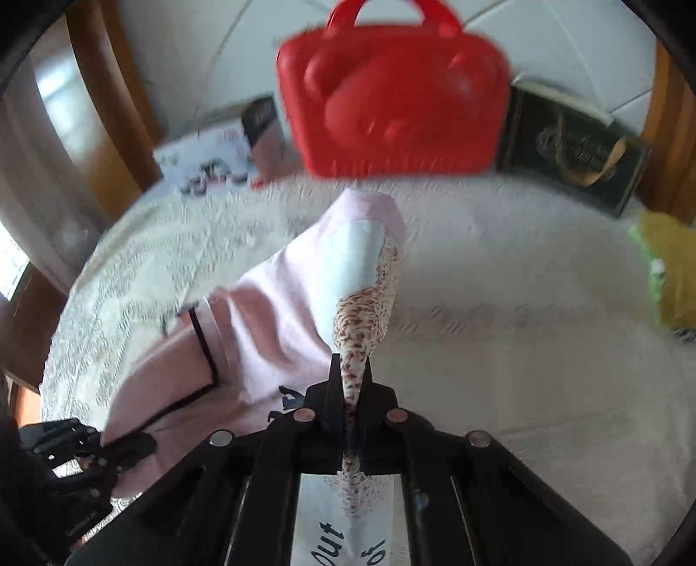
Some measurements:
> How far is the surface at 488,177 located from the surface at 475,179, in inches? Round it.
1 inch
> The surface at 488,177 or the surface at 284,94, which one's closer?
1. the surface at 284,94
2. the surface at 488,177
1
> Estimate the distance that separates the surface at 481,170 and the surface at 135,289.
1. 24 inches
2. 47 inches
3. 12 inches
1
> In terms of depth, which comes first from the camera: the surface at 135,289 or the surface at 496,97?
1. the surface at 496,97
2. the surface at 135,289
1
> What's the depth of the surface at 481,170 in this frame?
1. 14 inches
2. 24 inches
1
> What distance separates the surface at 475,179 from the camera?
1. 15 inches
2. 64 inches
3. 31 inches
4. 7 inches
1
> What's the straight distance from the surface at 284,94 over to the surface at 126,305?
1. 15 inches
2. 29 inches
1
